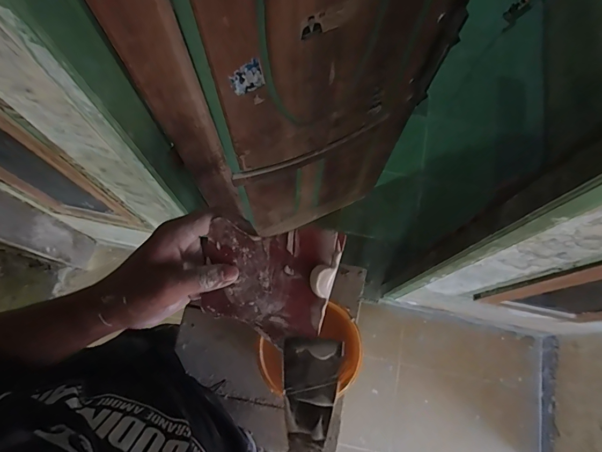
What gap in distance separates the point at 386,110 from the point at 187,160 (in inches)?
25.63

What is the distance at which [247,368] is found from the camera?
712mm

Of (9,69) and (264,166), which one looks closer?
(9,69)

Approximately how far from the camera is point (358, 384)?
67.81 inches

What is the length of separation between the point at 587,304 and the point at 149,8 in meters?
1.343

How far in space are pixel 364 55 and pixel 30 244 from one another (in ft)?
4.561

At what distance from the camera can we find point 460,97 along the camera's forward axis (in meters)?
2.167

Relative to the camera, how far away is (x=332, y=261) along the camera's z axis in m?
0.284

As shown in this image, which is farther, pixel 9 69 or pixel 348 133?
pixel 348 133

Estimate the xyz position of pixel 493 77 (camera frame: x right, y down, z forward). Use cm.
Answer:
(111.1, -86.0, 212.9)

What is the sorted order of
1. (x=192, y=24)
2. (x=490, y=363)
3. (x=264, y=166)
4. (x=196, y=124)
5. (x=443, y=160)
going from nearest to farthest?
(x=192, y=24) → (x=196, y=124) → (x=264, y=166) → (x=490, y=363) → (x=443, y=160)

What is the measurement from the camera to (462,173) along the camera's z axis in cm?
208.2

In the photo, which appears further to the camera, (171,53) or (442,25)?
(442,25)

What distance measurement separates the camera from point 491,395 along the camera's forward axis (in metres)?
1.660

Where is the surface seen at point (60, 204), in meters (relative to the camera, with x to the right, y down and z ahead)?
(-0.877, -0.077, 1.344)

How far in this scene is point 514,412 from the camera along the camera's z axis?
1623mm

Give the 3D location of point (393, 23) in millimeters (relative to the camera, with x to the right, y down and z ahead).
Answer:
(207, -456, 829)

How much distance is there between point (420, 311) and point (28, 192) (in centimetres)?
164.6

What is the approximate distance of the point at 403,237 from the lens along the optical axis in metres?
1.813

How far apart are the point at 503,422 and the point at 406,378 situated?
17.22 inches

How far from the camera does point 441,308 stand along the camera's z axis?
1.675 m

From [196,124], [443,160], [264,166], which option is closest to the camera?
[196,124]

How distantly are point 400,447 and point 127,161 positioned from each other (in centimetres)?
162.2
